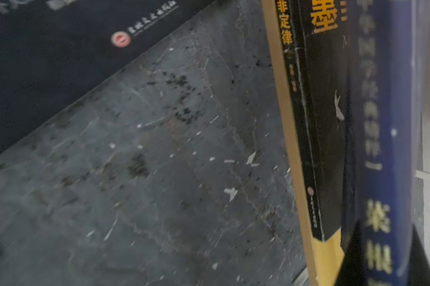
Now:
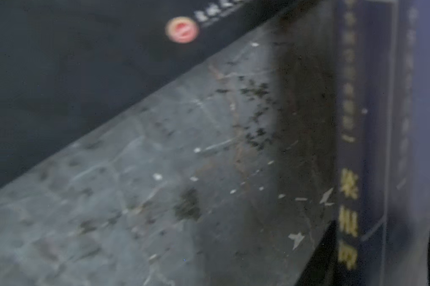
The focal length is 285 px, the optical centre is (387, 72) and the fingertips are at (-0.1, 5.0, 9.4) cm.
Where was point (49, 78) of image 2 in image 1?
[46, 72]
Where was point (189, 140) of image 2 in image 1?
[132, 119]
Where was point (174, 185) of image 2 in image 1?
[126, 151]
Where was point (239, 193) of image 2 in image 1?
[177, 157]
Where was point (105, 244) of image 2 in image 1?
[81, 194]
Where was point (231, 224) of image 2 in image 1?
[174, 180]
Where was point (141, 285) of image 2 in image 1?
[110, 225]
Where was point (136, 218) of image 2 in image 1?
[101, 175]
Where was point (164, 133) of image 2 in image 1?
[113, 115]
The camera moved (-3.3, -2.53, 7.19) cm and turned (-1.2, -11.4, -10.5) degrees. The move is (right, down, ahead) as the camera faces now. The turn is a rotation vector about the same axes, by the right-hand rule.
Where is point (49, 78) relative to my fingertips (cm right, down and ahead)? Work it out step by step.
Match in image 1: (46, 72)
Lens distortion: small
Corrected for the turn = (46, 72) rotated by (1.2, 11.4, 10.5) degrees = (163, 20)
Shift in x = 163 - 49 = 114 px
Pixels from centre = 163 - 387 = -224 px
Depth = (focal length * move right - pixels from centre * move ahead) / shift = (285 * (-3.3) - (-224) * 7.19) / 114 = (-940.5 - (-1610.56)) / 114 = 670.06 / 114 = 5.9 cm
Right of the camera = (x - centre x) * depth / focal length = (49 - 387) * 5.9 / 285 = -7.0 cm
Down from the camera = (y - centre y) * depth / focal length = (78 - 72) * 5.9 / 285 = 0.1 cm
From the fingertips = (right, down, depth) - fingertips = (-7.0, 0.1, 5.9) - (-0.1, 5.0, 9.4) = (-6.9, -4.9, -3.5) cm
Between the fingers? no
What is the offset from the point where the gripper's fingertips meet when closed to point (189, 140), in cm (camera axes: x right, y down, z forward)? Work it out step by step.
Match in image 1: (132, 119)
Lens distortion: small
Corrected for the turn = (132, 119) rotated by (1.2, 11.4, 10.5) degrees = (217, 71)
Shift in y = 71 - 140 = -69 px
Pixels from centre = 71 - 72 = -1 px
Depth = (focal length * move down - pixels from centre * move ahead) / shift = (285 * (-2.53) - (-1) * 7.19) / (-69) = (-721.05 - (-7.19)) / (-69) = -713.86 / (-69) = 10.3 cm
Right of the camera: about -7.1 cm
Down from the camera: about 2.3 cm
From the fingertips = (right, down, depth) - fingertips = (-7.1, 2.3, 10.3) - (-0.1, 5.0, 9.4) = (-7.0, -2.7, 0.9) cm
Between the fingers? no
